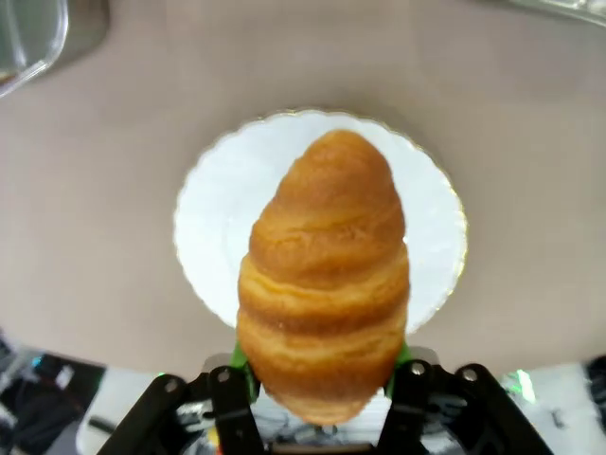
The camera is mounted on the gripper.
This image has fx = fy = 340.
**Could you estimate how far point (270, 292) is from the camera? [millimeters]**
~96 millimeters

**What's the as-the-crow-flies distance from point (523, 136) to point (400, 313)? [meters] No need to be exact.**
~0.18 meters

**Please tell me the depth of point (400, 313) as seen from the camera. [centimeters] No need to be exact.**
~10 centimeters

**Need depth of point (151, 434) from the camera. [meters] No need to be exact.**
~0.08 meters

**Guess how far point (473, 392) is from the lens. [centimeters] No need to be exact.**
~9 centimeters

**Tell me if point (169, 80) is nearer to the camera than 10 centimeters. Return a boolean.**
false

